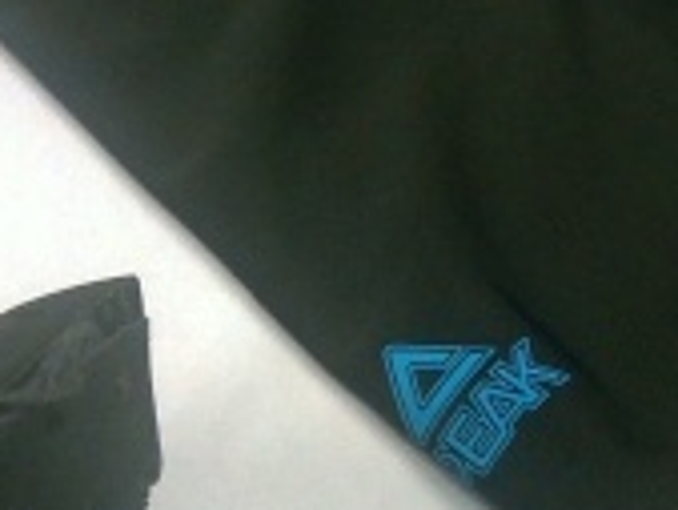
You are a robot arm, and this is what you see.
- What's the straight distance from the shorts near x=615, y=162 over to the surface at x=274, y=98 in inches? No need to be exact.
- ~3 inches
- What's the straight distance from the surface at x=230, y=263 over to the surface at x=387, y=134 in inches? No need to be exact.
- ~2 inches
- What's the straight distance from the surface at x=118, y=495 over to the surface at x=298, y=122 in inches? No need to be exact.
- ~5 inches
